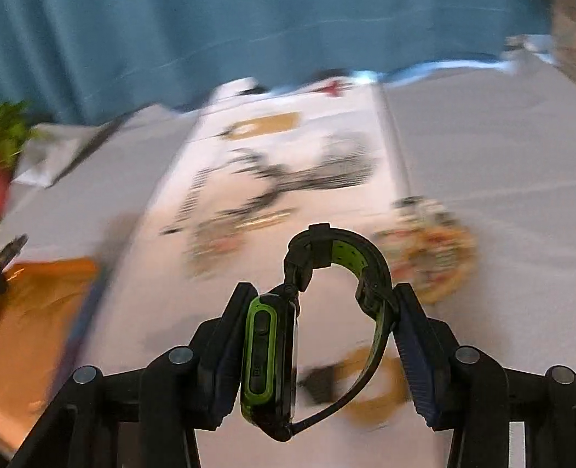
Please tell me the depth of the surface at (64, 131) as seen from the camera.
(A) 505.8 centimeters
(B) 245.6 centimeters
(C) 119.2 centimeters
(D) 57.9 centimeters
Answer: (D) 57.9 centimeters
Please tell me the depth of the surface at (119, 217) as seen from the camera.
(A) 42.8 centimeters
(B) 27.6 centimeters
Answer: (A) 42.8 centimeters
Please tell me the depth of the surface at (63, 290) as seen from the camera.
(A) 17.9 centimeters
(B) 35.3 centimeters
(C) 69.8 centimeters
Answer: (B) 35.3 centimeters
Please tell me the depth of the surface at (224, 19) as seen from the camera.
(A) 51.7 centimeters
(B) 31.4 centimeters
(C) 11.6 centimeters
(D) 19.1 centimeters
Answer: (A) 51.7 centimeters
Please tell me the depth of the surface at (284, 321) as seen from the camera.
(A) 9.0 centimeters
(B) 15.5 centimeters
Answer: (A) 9.0 centimeters
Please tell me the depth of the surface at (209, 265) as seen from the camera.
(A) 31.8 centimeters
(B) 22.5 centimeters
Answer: (A) 31.8 centimeters
